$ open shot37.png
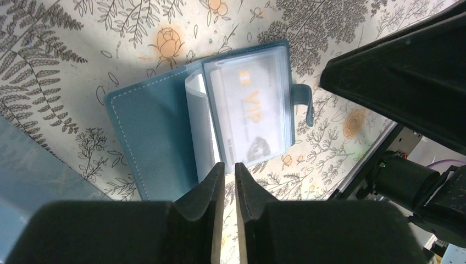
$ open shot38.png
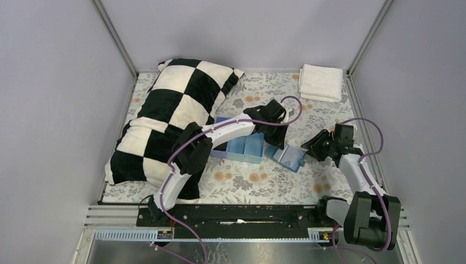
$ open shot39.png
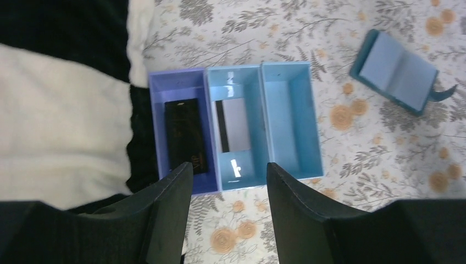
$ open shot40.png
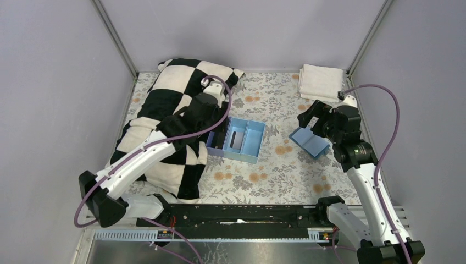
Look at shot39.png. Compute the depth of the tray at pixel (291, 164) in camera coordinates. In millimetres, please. 395 mm
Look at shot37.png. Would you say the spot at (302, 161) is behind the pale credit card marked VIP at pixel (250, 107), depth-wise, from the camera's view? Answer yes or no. Yes
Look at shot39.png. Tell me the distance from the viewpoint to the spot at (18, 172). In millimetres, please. 187 mm
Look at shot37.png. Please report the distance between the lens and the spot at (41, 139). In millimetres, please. 144 mm
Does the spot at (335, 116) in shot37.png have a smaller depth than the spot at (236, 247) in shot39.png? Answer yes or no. Yes
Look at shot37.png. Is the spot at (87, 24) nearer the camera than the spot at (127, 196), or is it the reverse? The spot at (87, 24)
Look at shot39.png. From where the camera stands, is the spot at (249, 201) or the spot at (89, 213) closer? The spot at (89, 213)
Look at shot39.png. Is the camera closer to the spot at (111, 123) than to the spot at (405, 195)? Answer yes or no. Yes
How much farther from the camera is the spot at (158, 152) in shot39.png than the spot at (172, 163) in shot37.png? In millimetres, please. 134 mm
